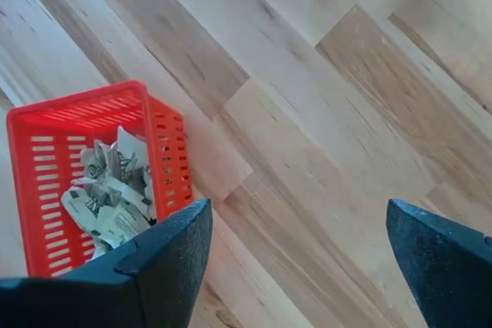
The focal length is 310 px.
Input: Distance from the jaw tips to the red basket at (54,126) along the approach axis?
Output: 129 millimeters
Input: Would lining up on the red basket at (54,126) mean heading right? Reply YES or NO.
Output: NO
